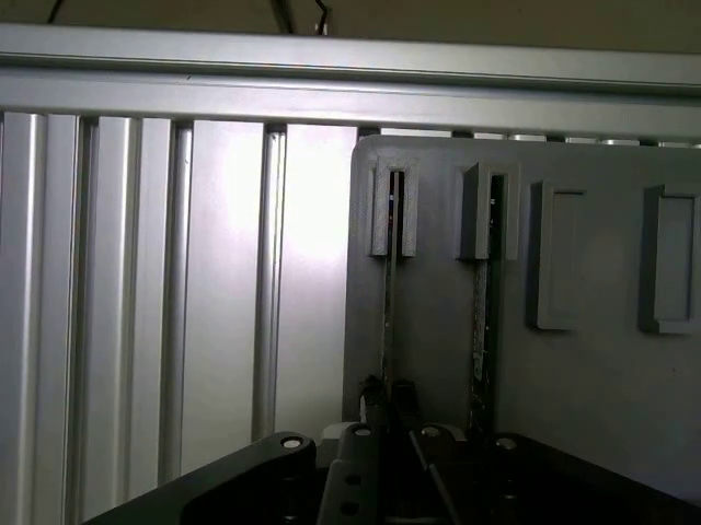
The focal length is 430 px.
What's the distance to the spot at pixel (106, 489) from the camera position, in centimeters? 18.3 cm
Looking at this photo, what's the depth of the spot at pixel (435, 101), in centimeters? 18.2 cm
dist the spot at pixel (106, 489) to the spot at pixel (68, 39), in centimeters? 19.2 cm
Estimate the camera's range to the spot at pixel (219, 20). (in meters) 1.031 m
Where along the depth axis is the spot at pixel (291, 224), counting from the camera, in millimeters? 182 mm
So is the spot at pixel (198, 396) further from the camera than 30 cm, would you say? nope
